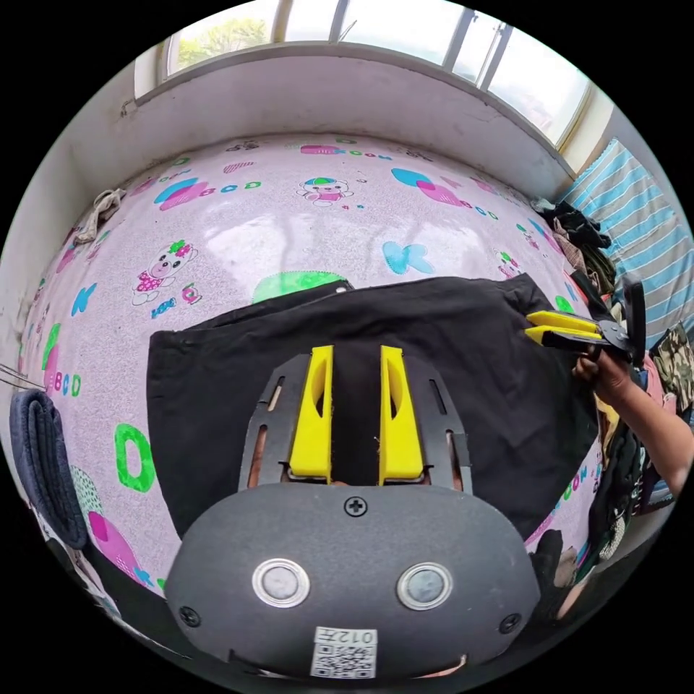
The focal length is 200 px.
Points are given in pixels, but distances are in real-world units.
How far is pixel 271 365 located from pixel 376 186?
582 mm

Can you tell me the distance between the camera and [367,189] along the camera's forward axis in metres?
0.46

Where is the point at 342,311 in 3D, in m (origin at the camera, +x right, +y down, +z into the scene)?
(-0.010, -0.054, 0.255)

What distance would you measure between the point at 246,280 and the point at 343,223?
238 millimetres

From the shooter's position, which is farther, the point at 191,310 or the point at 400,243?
the point at 400,243

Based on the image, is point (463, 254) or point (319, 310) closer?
point (319, 310)

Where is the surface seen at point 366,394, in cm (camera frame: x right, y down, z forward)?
(1.7, 4.4, 22.2)

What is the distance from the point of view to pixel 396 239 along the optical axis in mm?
386

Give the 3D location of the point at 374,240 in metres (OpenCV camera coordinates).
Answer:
(0.048, -0.232, 0.375)

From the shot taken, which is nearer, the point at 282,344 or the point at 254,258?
the point at 282,344

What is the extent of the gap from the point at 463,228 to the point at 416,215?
15.4 cm

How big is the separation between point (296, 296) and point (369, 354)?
14.8cm

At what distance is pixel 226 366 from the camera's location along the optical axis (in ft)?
0.74

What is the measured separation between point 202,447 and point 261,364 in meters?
0.12

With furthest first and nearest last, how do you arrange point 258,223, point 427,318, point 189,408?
point 258,223, point 427,318, point 189,408

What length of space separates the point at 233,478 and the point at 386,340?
0.782 ft

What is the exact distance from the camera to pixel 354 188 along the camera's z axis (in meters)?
0.45

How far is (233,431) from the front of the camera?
195mm

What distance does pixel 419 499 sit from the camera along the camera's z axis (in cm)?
4.8

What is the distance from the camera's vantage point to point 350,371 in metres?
0.23

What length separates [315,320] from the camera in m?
0.25

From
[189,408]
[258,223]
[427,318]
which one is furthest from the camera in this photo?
[258,223]

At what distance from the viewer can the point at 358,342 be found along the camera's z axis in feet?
0.83
